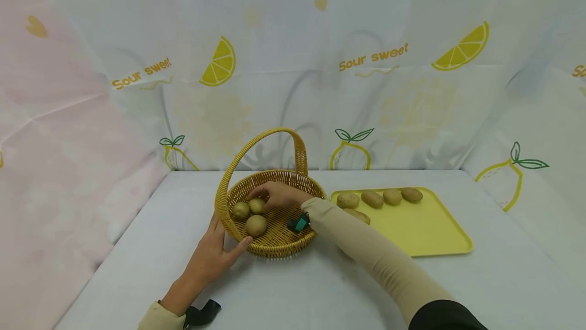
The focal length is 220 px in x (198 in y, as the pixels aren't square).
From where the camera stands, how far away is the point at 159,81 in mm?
561

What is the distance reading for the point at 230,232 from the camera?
39.8 centimetres

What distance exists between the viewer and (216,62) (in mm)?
494

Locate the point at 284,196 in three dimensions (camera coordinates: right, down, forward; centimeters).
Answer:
(-3.0, 7.5, 46.7)

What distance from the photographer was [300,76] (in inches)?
20.97

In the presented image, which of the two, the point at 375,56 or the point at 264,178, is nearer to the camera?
the point at 375,56

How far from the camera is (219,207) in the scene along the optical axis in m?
0.344

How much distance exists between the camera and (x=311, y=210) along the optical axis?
41.7cm

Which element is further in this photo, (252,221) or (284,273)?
(252,221)

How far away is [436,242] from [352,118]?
39.3 cm

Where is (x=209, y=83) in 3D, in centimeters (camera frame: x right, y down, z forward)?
(-21.4, -21.8, 51.7)

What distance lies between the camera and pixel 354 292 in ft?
1.354

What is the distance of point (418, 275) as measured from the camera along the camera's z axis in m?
0.298

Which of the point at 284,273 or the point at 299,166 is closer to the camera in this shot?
the point at 284,273

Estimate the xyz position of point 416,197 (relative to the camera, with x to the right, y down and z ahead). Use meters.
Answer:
(0.313, 0.095, 0.572)

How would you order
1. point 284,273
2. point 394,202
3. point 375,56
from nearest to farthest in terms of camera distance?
point 284,273 → point 375,56 → point 394,202

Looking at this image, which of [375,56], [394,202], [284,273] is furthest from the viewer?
[394,202]

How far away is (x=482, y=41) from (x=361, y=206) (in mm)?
496

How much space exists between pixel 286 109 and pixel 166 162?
452 millimetres

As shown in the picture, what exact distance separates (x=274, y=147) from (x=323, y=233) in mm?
346

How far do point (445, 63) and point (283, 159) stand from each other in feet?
1.651

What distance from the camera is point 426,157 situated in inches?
26.65

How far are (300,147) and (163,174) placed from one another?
1.548ft
